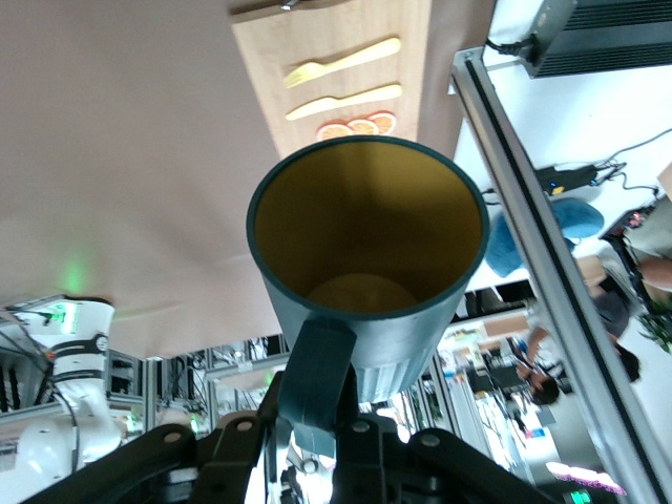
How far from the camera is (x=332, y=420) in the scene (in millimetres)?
117

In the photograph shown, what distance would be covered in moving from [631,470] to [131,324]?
4.359 feet

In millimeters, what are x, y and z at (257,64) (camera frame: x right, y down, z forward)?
(-105, -247, 520)

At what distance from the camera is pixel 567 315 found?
432 mm

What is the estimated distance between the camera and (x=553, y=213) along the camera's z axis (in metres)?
0.485

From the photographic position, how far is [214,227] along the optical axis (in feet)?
2.879

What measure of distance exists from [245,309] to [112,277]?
0.468 metres

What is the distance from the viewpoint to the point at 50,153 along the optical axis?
60.7cm

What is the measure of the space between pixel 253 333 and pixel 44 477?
2.748 feet

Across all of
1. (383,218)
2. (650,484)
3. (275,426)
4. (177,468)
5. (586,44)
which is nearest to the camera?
(177,468)

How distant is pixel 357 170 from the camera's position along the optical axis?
0.185m

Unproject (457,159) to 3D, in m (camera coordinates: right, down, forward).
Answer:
(0.236, -0.195, 0.813)

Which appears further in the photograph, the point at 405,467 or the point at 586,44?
the point at 586,44

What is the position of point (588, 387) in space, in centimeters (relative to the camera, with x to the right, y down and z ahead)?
(24.6, 13.0, 39.8)

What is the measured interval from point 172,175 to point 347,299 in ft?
1.939

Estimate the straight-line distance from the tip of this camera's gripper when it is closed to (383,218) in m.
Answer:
0.095

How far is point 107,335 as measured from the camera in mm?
1108

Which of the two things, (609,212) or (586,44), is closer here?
(586,44)

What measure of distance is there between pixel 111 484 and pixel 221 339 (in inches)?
64.50

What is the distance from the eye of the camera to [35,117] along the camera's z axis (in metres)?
0.546

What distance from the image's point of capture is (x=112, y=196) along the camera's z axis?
72.4cm

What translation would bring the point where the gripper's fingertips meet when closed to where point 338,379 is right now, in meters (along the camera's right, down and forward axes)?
(0.010, -0.026, -0.043)

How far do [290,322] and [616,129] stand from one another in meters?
0.958

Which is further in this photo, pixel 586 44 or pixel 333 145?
pixel 586 44

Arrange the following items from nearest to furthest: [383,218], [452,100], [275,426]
[275,426] → [383,218] → [452,100]

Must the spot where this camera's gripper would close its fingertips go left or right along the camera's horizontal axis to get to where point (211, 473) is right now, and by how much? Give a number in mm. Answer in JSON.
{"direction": "left", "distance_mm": 18}

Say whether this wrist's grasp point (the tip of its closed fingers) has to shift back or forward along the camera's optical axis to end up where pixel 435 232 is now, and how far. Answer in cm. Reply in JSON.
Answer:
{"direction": "forward", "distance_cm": 2.0}
